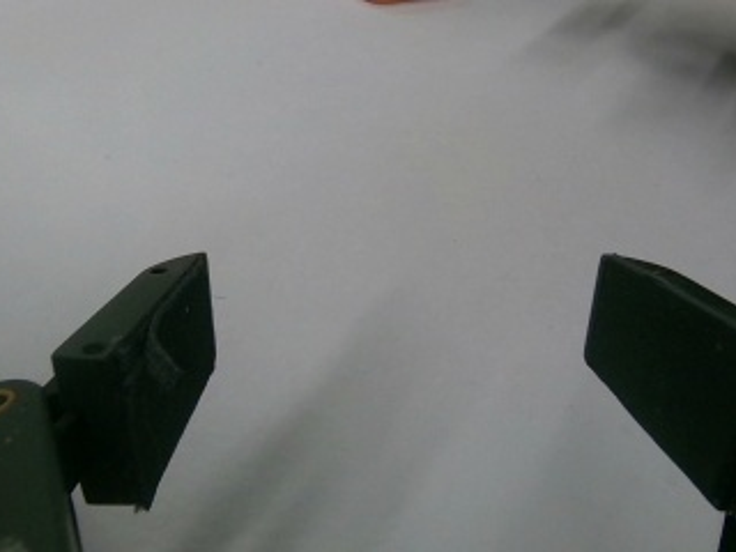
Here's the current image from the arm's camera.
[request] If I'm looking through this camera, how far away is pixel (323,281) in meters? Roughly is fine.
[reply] Approximately 0.18 meters
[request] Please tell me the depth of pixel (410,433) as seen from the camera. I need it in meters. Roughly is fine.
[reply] Approximately 0.15 meters
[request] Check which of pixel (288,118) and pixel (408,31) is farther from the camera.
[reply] Pixel (408,31)
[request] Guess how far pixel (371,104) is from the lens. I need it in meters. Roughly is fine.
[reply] Approximately 0.24 meters
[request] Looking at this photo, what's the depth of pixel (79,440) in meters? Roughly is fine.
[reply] Approximately 0.06 meters
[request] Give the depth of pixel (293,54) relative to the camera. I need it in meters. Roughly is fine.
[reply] Approximately 0.26 meters
